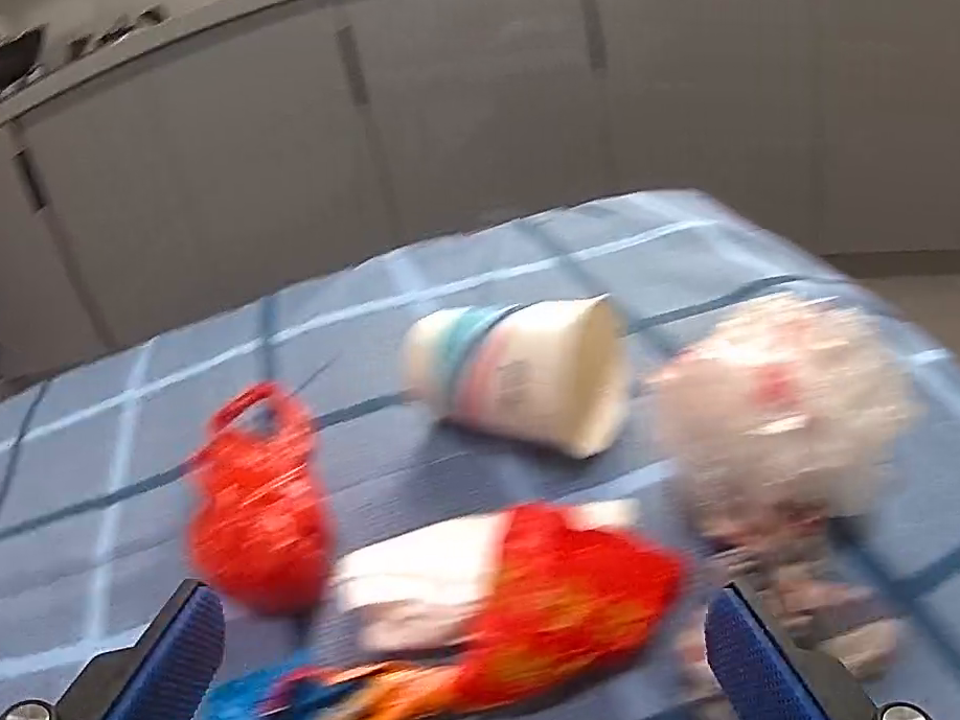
Vertical direction in the photo, the knotted red plastic bag at (260, 536) to the paper cup: up.
the way the knotted red plastic bag at (260, 536) has to move sideways to be horizontally centred in the shot: right.
The paper cup sits, compared with the knotted red plastic bag at (260, 536), to the right in the photo.
